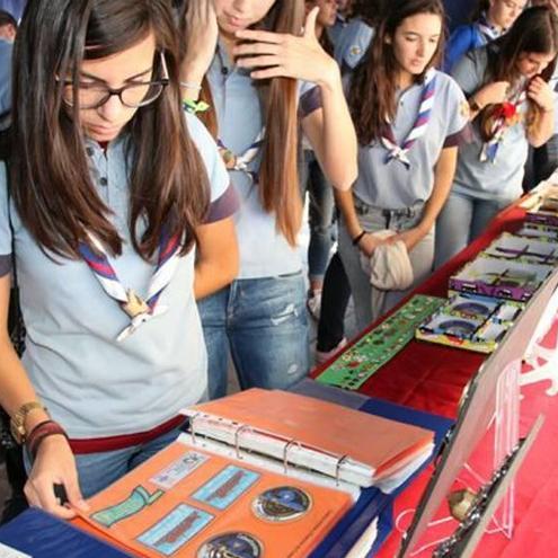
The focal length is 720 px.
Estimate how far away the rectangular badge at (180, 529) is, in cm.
80.7
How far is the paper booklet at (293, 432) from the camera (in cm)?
93.4
